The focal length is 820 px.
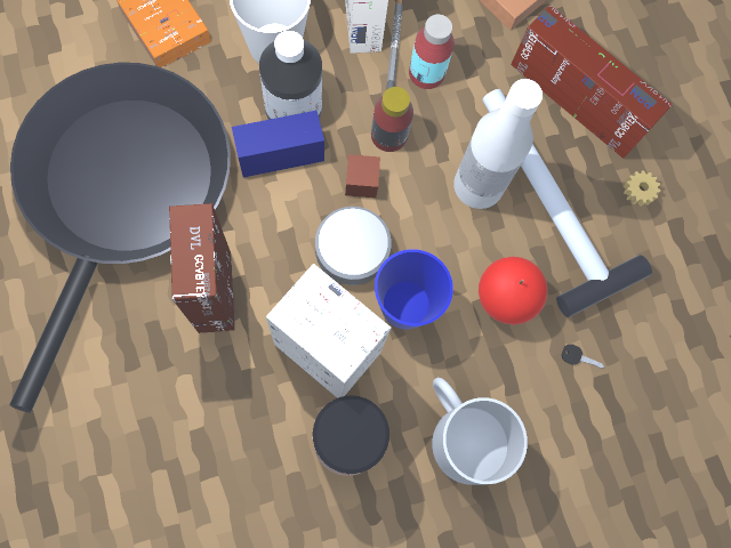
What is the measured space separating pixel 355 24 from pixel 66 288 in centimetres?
43.6

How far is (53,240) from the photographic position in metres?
0.883

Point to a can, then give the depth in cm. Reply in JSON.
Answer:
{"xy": [352, 244], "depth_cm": 90.6}

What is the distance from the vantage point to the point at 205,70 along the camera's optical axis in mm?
988

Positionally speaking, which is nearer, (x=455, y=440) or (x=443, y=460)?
(x=443, y=460)

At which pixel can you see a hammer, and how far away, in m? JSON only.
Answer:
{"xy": [575, 236], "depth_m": 0.933}

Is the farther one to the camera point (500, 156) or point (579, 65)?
point (579, 65)

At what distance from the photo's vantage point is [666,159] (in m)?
0.991

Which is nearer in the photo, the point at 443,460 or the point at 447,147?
the point at 443,460

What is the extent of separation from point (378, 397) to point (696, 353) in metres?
0.366

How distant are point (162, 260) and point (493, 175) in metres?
0.381

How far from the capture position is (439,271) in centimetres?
86.8

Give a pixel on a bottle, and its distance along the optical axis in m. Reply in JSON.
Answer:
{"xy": [290, 77], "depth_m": 0.863}

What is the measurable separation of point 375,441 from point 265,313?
21.7 cm

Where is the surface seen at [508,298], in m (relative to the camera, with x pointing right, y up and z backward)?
(0.152, -0.026, -0.869)

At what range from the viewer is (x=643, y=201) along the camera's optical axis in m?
0.961

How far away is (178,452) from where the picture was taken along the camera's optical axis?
873 millimetres

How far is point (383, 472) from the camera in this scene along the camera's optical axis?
87.9 cm

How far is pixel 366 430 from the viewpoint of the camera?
78.1 centimetres

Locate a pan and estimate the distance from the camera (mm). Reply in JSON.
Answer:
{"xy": [111, 177], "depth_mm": 943}

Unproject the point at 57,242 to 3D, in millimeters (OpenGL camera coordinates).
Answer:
(-332, 34, -884)
